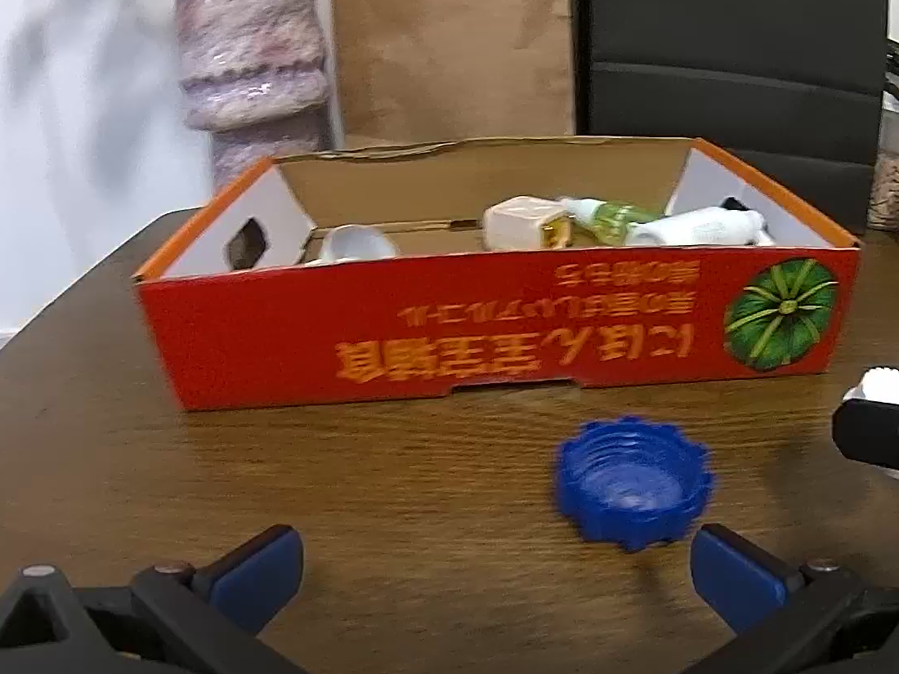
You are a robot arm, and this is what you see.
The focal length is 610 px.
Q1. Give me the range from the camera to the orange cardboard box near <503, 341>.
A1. Somewhere near 25.5cm.

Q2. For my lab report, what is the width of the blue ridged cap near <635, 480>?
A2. roughly 5.4cm

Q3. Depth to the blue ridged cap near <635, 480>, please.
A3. About 20.8cm.

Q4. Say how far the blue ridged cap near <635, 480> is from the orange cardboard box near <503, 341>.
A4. Around 8.3cm.

